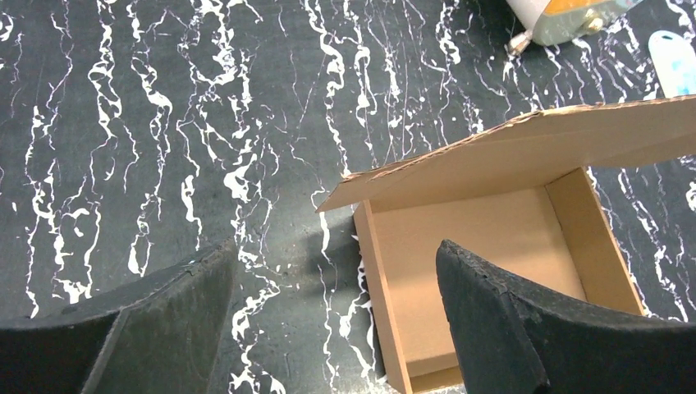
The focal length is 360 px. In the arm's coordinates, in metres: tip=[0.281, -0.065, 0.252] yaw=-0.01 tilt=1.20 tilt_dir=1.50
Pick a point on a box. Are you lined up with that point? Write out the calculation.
Box: at (474, 201)
Going straight down, the gripper lands at: (304, 288)
Gap right in the image ≈ 0.203 m
Gap up in the image ≈ 0.104 m
Image right, in the arm's axes = (cos(yaw), sin(yaw)) = (cos(-0.01), sin(-0.01)) = (1.000, -0.010)
Image up, in the arm's axes = (-sin(yaw), cos(yaw)) = (0.010, 1.000)
Move = gap right * image right + gap up * image up = 0.203 * (1.000, -0.010) + 0.104 * (0.010, 1.000) = (0.204, 0.102) m
Goal = tip + move = (0.281, -0.065) + (0.204, 0.102) = (0.485, 0.037) m
Distance to move = sqrt(0.204^2 + 0.102^2) = 0.228 m
Lined up (within 0.02 m)? 0.228 >= 0.02, so no
